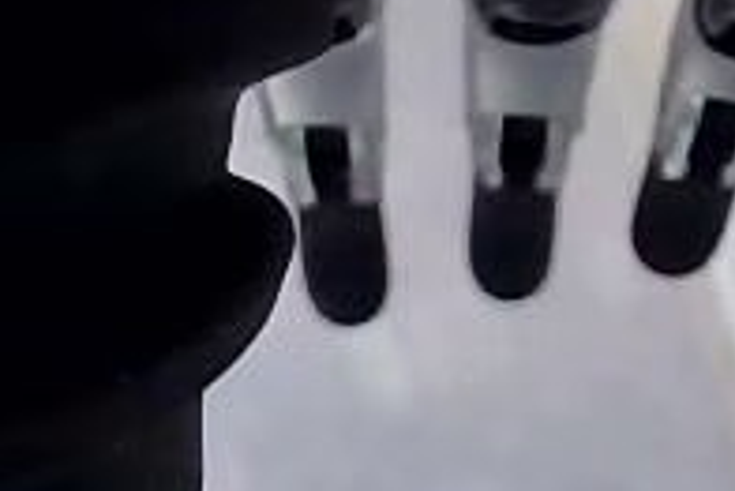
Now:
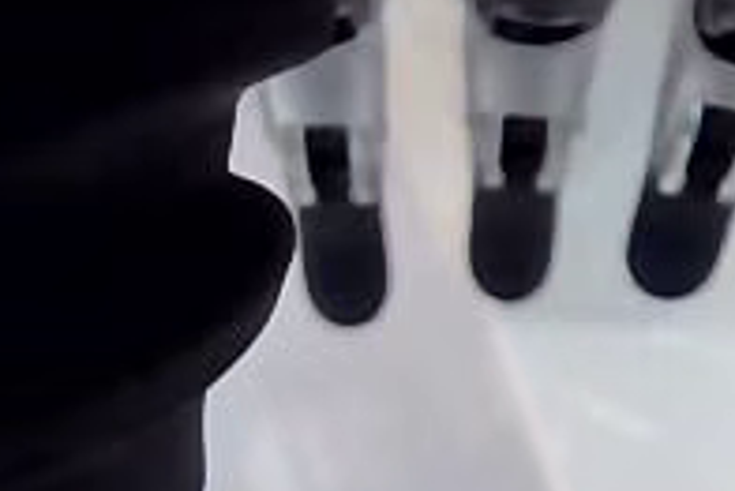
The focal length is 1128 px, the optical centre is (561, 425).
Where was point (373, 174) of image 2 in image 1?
on the gripper
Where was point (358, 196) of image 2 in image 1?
on the gripper
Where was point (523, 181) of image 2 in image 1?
on the gripper
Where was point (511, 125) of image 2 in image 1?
on the gripper
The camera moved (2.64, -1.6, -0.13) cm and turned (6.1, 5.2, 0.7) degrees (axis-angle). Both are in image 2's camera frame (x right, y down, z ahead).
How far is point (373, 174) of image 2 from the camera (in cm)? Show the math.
In image 1: it moves with the camera, so can't triangulate
Depth by eye ~ 14.1 cm
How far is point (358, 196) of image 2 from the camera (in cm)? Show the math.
In image 1: it moves with the camera, so can't triangulate
Depth by eye ~ 14.0 cm
